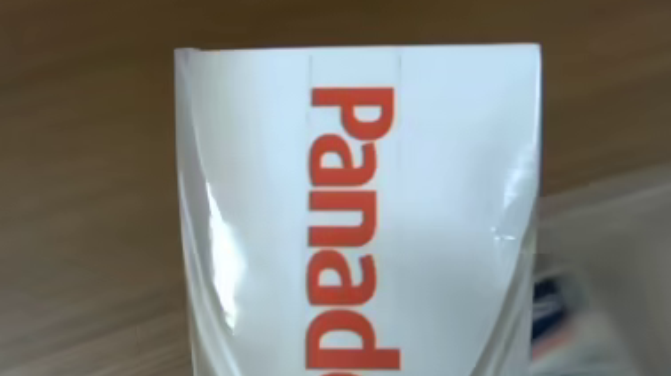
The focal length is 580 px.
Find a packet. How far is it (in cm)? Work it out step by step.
Position in the image: (359, 149)
Endpoints: (190, 297), (529, 297)
Size in the image = 529 − 190 = 339 px
Physical size ≈ 4.6 cm
Distance from the camera = focal length × physical size / size in the image = 580 × 4.6 / 339 = 7.9 cm
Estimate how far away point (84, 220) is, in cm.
27.7
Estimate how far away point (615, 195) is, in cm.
29.7
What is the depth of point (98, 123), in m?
0.294
